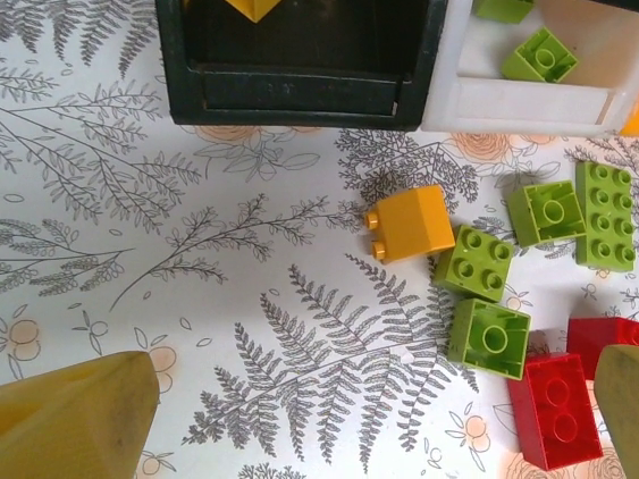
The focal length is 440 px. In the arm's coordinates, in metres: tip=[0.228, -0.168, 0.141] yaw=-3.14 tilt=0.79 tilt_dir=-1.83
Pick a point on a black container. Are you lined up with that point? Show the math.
Black container: pixel (342, 56)
Spot straight below the gripper: (307, 356)
Error right in the image ≈ 0.014 m
Error up in the image ≈ 0.166 m
Image right, in the arm's axes = (cos(yaw), sin(yaw)) = (cos(-3.14), sin(-3.14)) = (-1.000, -0.002)
Image up, in the arm's axes = (-sin(yaw), cos(yaw)) = (0.002, -1.000)
Move = error right · image right + error up · image up = 0.014 · (-1.000, -0.002) + 0.166 · (0.002, -1.000) = (-0.014, -0.166) m
New position = tip + move = (0.228, -0.168) + (-0.014, -0.166) = (0.214, -0.334) m
Distance to move = √((-0.014)² + (-0.166)²) = 0.167 m
Lined up (within 0.02 m)? 0.167 ≥ 0.02, so no
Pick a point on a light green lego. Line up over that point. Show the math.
Light green lego: pixel (472, 268)
Spot straight below the gripper: (307, 356)
Error right in the image ≈ 0.078 m
Error up in the image ≈ 0.041 m
Image right, in the arm's axes = (cos(yaw), sin(yaw)) = (cos(-3.14), sin(-3.14)) = (-1.000, -0.002)
Image up, in the arm's axes = (-sin(yaw), cos(yaw)) = (0.002, -1.000)
Move = error right · image right + error up · image up = 0.078 · (-1.000, -0.002) + 0.041 · (0.002, -1.000) = (-0.078, -0.041) m
New position = tip + move = (0.228, -0.168) + (-0.078, -0.041) = (0.150, -0.209) m
Distance to move = √((-0.078)² + (-0.041)²) = 0.088 m
Lined up before the move (within 0.02 m)? 0.088 ≥ 0.02, so no
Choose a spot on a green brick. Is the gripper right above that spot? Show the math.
Green brick: pixel (490, 334)
Spot straight below the gripper: (307, 356)
Error right in the image ≈ 0.090 m
Error up in the image ≈ 0.009 m
Image right, in the arm's axes = (cos(yaw), sin(yaw)) = (cos(-3.14), sin(-3.14)) = (-1.000, -0.002)
Image up, in the arm's axes = (-sin(yaw), cos(yaw)) = (0.002, -1.000)
Move = error right · image right + error up · image up = 0.090 · (-1.000, -0.002) + 0.009 · (0.002, -1.000) = (-0.090, -0.009) m
New position = tip + move = (0.228, -0.168) + (-0.090, -0.009) = (0.138, -0.177) m
Distance to move = √((-0.090)² + (-0.009)²) = 0.090 m
Lined up (within 0.02 m)? 0.090 ≥ 0.02, so no
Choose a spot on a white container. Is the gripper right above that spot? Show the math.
White container: pixel (616, 42)
Spot straight below the gripper: (307, 356)
Error right in the image ≈ 0.158 m
Error up in the image ≈ 0.162 m
Image right, in the arm's axes = (cos(yaw), sin(yaw)) = (cos(-3.14), sin(-3.14)) = (-1.000, -0.002)
Image up, in the arm's axes = (-sin(yaw), cos(yaw)) = (0.002, -1.000)
Move = error right · image right + error up · image up = 0.158 · (-1.000, -0.002) + 0.162 · (0.002, -1.000) = (-0.158, -0.162) m
New position = tip + move = (0.228, -0.168) + (-0.158, -0.162) = (0.070, -0.330) m
Distance to move = √((-0.158)² + (-0.162)²) = 0.226 m
Lined up (within 0.02 m)? 0.226 ≥ 0.02, so no
